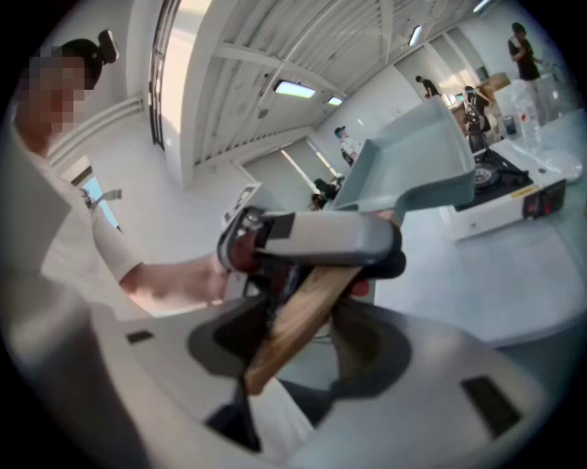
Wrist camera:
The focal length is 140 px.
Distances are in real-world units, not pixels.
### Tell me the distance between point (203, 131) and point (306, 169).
3.31 m

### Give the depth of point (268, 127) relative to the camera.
2.91 m

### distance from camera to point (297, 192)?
3.77 m

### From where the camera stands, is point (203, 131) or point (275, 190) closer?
Point (203, 131)

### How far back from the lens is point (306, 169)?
4.33 m

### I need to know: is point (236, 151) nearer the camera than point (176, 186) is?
No

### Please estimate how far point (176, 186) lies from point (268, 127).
2.49 m

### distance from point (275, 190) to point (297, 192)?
0.72 m

